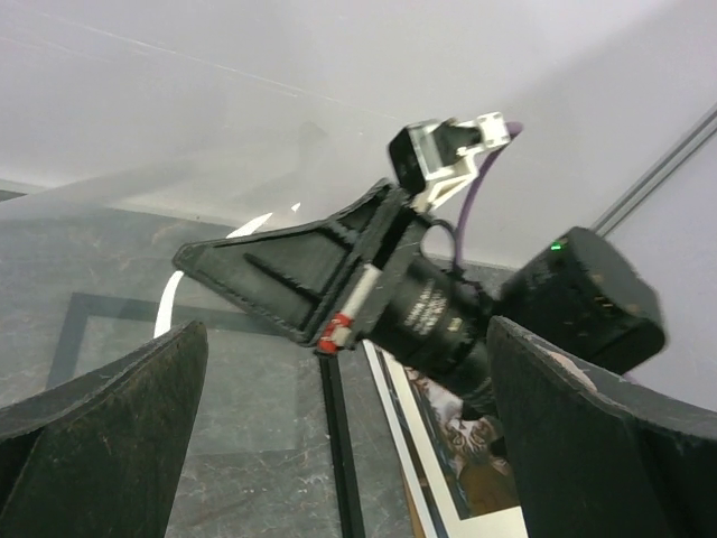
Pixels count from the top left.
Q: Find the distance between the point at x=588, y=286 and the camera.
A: Depth: 21.2 centimeters.
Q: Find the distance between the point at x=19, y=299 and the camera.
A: Depth: 54.5 centimeters.
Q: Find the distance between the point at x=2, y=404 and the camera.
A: Depth: 46.9 centimeters.
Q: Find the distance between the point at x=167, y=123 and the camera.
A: Depth: 65.2 centimeters.
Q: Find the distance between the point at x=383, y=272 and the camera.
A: Depth: 24.5 centimeters.
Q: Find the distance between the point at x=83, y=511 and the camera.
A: Depth: 7.9 centimeters.
